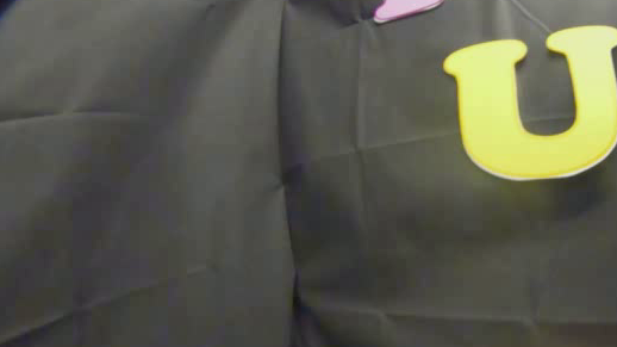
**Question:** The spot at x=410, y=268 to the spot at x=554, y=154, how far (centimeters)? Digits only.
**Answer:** 39.8

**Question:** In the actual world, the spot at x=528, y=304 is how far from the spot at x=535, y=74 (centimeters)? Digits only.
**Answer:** 52.6

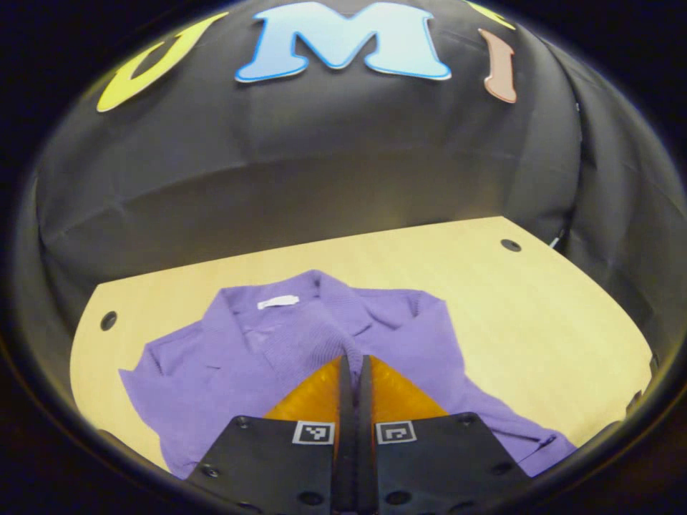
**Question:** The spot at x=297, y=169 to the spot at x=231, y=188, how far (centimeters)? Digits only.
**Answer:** 12.5

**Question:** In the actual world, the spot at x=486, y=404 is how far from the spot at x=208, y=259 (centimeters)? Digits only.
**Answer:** 53.3

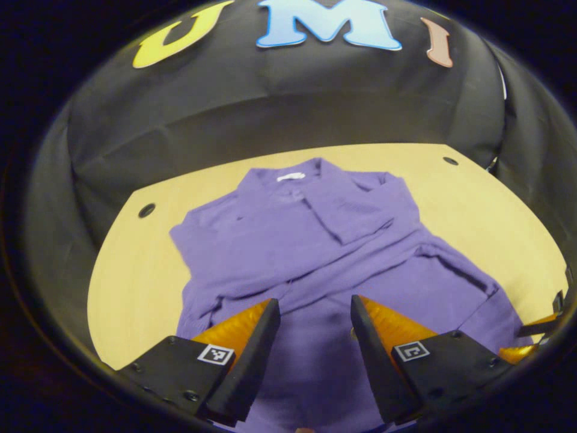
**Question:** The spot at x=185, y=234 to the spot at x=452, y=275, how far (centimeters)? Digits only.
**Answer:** 38.5

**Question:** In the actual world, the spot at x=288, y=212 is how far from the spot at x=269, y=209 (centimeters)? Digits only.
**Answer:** 3.6

